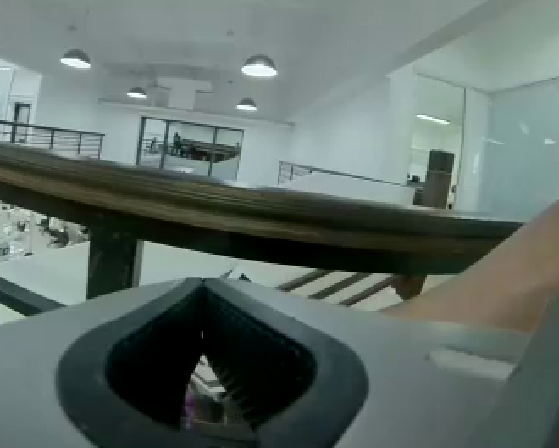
Q: What's the length of the vector from pixel (x=34, y=111) to pixel (x=297, y=11) in m? Number only.
A: 6.09
Q: Of the two, pixel (x=268, y=9) and pixel (x=171, y=255), which is closest to the camera?
A: pixel (x=171, y=255)
Q: For this image, determine the depth of pixel (x=34, y=111). Measure in m. Number only.
A: 3.63
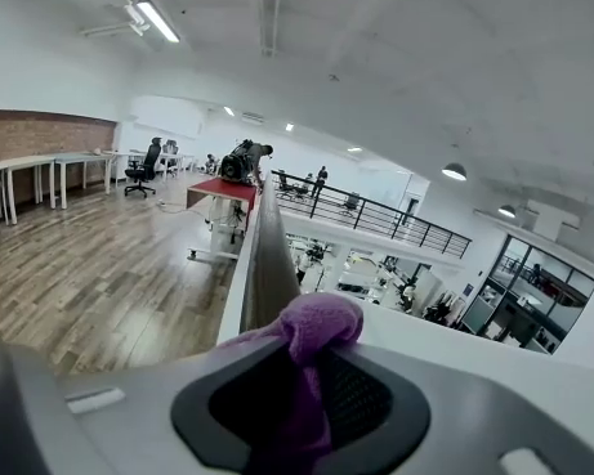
Q: What's the length of the vector from pixel (x=177, y=213) to pixel (x=409, y=229) in m? Number only.
A: 6.21
Q: Of the two, pixel (x=217, y=286) and pixel (x=409, y=229), which is closest to the camera?
A: pixel (x=217, y=286)
Q: For this image, determine the depth of pixel (x=347, y=130). Measure in m. Number only.
A: 4.15
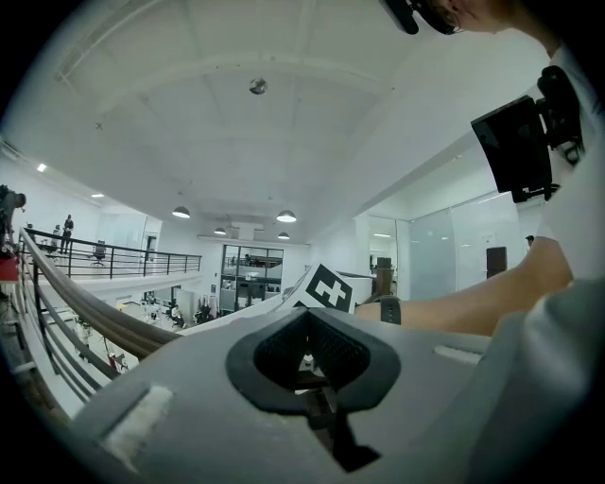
Q: What's the length of the vector from pixel (x=260, y=189) to pixel (x=350, y=156) in m? Number only.
A: 3.13
Q: Of the two, pixel (x=334, y=191) and pixel (x=175, y=242), which is closest to the camera?
A: pixel (x=334, y=191)
Q: For this image, determine the depth of pixel (x=260, y=189). Measure in m. Number only.
A: 4.67
